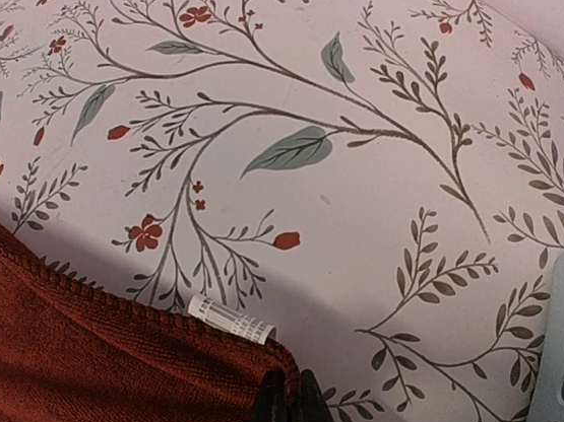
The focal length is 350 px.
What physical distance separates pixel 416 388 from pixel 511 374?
0.04 metres

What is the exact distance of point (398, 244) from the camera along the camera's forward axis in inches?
4.21

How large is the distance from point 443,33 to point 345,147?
2.98 inches

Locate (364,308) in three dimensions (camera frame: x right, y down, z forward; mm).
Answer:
(26, 30, 103)

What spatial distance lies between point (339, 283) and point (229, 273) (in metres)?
0.04

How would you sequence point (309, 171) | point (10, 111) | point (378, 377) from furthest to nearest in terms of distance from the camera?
point (10, 111) → point (309, 171) → point (378, 377)

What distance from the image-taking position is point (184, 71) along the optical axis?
136 mm

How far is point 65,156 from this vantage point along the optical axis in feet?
0.43

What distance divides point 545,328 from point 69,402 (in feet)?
0.56

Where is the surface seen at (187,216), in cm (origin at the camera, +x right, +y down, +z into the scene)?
(-3.3, 0.2, 11.8)

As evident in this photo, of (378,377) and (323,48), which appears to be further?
(323,48)

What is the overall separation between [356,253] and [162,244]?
66 millimetres

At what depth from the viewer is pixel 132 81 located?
138 mm

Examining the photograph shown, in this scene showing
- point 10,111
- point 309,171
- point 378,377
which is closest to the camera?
point 378,377

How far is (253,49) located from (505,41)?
11.7 centimetres

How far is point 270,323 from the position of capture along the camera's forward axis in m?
0.10

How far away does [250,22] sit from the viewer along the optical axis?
0.14m

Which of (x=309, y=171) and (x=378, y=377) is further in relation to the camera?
(x=309, y=171)

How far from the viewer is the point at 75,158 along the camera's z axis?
131 mm

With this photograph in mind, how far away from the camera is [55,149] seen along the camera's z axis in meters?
0.13

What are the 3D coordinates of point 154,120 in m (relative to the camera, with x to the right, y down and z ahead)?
(-0.051, -0.037, 0.130)

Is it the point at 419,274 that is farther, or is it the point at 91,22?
the point at 91,22

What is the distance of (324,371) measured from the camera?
0.324 ft
